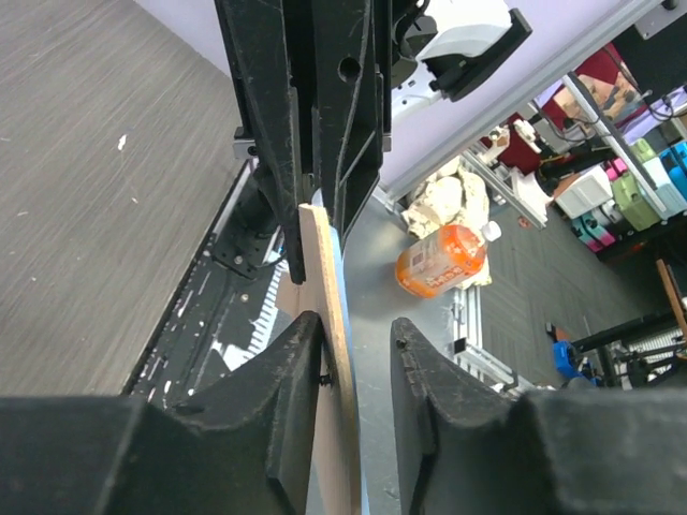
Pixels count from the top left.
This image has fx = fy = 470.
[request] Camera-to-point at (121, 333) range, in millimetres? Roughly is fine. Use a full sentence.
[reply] The estimated depth of the point at (121, 333) from the camera is 506 mm.
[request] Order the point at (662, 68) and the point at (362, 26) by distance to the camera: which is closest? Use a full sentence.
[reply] In the comparison between the point at (662, 68) and the point at (362, 26), the closer to the camera is the point at (362, 26).
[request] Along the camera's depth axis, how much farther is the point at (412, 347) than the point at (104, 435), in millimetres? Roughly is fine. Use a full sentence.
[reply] The extra depth of the point at (412, 347) over the point at (104, 435) is 73 mm.
